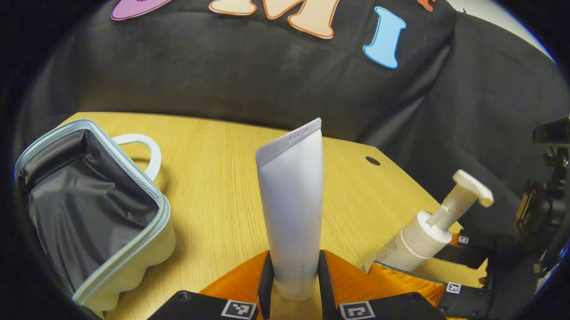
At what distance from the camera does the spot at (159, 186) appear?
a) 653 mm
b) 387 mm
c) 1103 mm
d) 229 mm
d) 229 mm
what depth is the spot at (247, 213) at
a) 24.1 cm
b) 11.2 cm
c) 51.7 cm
a) 24.1 cm
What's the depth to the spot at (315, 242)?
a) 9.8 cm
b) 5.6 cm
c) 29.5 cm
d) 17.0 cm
a) 9.8 cm
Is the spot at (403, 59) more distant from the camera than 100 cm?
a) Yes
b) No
b) No
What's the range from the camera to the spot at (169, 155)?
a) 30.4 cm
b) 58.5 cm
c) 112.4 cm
a) 30.4 cm
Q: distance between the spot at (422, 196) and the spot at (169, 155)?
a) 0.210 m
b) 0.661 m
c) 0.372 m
b) 0.661 m
